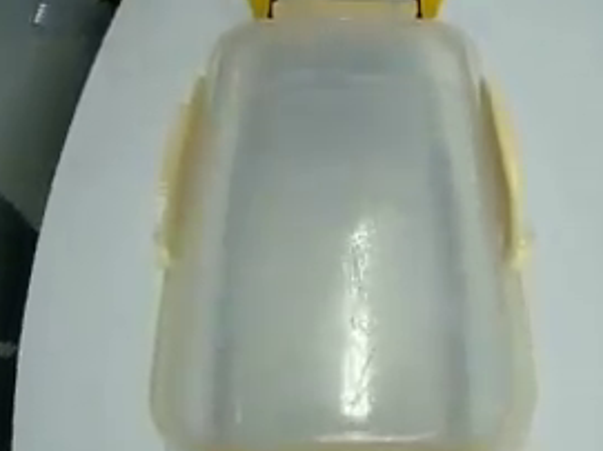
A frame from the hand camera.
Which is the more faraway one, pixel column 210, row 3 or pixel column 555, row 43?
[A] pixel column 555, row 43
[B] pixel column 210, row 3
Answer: B
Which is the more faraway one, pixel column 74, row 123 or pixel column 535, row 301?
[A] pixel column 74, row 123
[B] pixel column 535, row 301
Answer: A
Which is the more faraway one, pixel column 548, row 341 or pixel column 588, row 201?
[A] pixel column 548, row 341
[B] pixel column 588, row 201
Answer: B
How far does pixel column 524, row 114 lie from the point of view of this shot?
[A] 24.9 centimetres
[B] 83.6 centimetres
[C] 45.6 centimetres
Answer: A
